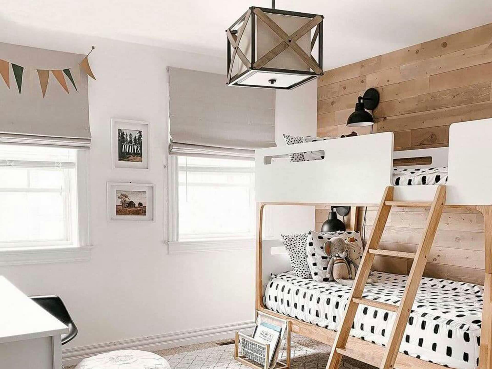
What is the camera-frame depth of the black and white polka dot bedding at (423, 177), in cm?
257.6
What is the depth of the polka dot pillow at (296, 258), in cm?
373.4
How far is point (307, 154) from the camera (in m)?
3.494
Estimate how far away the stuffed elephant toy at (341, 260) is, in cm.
348.2
